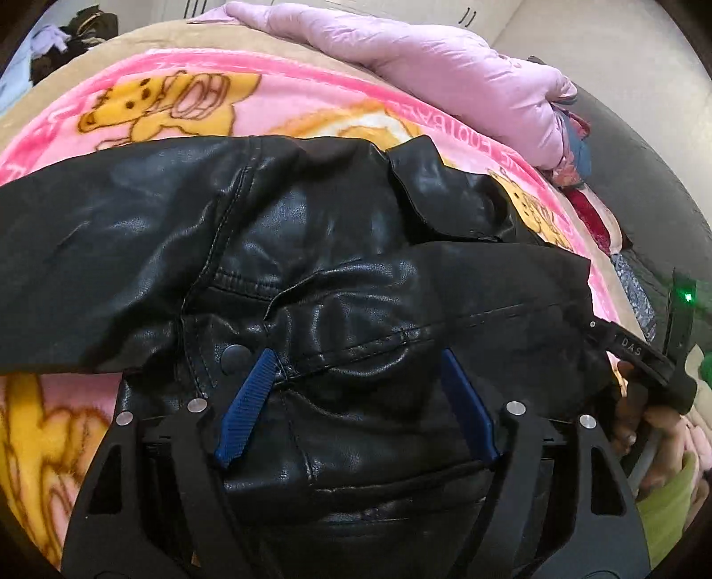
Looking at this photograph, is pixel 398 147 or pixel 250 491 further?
pixel 398 147

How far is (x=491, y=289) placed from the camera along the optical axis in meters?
0.167

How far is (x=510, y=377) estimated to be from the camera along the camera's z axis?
150 millimetres

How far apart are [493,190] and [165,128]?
1.228 feet

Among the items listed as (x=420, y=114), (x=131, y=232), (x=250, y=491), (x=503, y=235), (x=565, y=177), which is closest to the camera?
(x=250, y=491)

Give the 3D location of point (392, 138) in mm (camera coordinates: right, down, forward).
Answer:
(50, -196, 333)

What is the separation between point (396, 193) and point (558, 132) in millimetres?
946

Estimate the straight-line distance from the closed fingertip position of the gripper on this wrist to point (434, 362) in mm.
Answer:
42

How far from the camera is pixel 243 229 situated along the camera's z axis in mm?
137

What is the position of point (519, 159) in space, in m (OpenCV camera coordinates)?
(0.446, -0.339, 0.595)

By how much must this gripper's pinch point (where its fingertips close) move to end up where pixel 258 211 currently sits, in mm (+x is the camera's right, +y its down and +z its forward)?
(-55, -76, 15)

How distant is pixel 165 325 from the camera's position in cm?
9.2

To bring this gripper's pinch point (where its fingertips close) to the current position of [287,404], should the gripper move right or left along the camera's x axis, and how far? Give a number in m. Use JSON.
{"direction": "left", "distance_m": 0.030}

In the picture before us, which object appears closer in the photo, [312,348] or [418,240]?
[312,348]

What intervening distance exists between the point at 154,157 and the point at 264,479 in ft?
0.650

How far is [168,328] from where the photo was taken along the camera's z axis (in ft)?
0.310

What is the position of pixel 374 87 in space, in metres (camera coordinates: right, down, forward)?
(0.034, -0.370, 0.419)

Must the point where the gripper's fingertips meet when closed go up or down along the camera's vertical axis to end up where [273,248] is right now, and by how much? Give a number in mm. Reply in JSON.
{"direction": "up", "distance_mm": 54}

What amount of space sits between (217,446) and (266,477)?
38mm

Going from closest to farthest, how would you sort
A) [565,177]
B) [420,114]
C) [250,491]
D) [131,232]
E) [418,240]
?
1. [250,491]
2. [131,232]
3. [418,240]
4. [420,114]
5. [565,177]

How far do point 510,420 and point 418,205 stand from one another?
17.6 cm

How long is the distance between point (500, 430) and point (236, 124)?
0.306 meters

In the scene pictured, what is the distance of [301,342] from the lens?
12.3 centimetres

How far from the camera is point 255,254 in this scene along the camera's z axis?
0.136m

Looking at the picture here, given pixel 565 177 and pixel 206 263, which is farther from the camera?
pixel 565 177

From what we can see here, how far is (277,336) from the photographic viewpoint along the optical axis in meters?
0.124

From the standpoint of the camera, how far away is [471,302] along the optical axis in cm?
15.8
